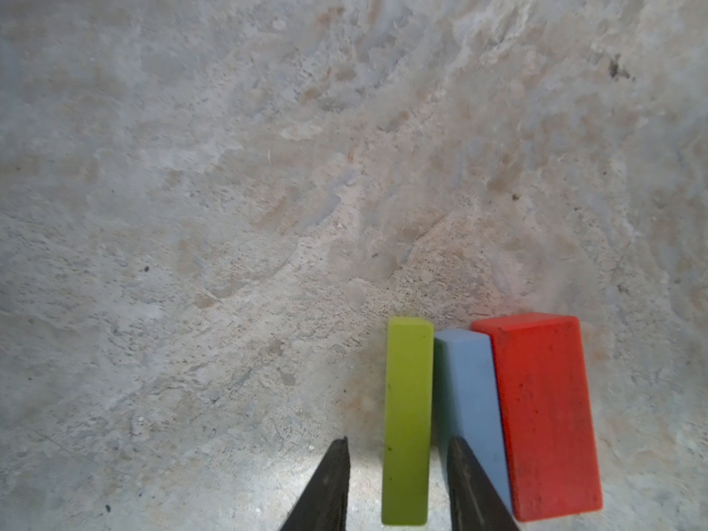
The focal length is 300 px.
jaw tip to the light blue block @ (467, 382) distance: 3 cm
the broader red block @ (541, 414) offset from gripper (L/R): right 5 cm
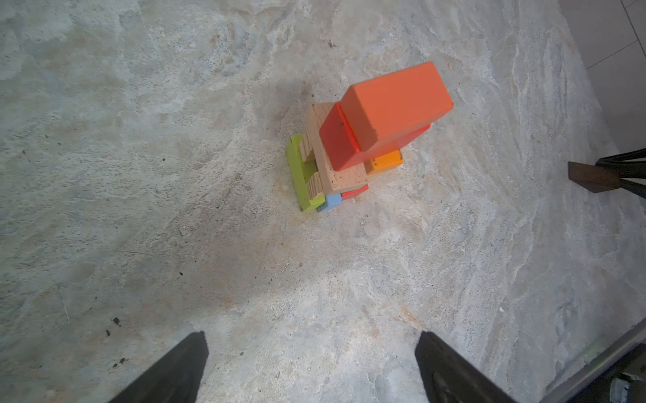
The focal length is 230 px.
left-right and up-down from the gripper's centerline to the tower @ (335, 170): right 2 cm, up 4 cm
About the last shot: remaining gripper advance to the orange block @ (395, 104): 7 cm
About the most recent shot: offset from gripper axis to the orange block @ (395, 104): right 5 cm, up 8 cm
